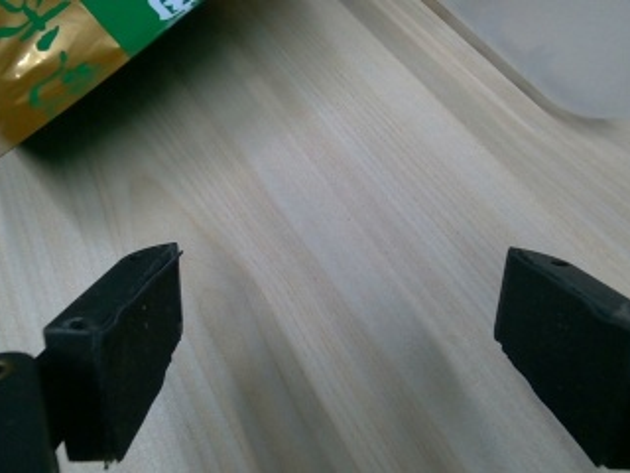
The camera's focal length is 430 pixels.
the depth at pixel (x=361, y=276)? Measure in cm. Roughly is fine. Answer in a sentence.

The distance from the camera to pixel (x=361, y=276) is 13 cm.

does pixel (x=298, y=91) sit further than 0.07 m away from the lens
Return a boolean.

True

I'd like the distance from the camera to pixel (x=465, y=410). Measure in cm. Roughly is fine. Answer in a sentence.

The z-distance from the camera to pixel (x=465, y=410) is 12 cm.

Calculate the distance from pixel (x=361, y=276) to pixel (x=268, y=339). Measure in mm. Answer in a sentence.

The estimated distance from pixel (x=268, y=339) to pixel (x=361, y=276) is 34 mm.

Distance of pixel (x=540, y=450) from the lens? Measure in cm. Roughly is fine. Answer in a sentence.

Relative to the camera, pixel (x=540, y=450) sits at a depth of 11 cm.

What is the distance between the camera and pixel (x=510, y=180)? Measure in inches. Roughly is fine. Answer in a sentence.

Looking through the camera, pixel (x=510, y=180) is about 6 in away.

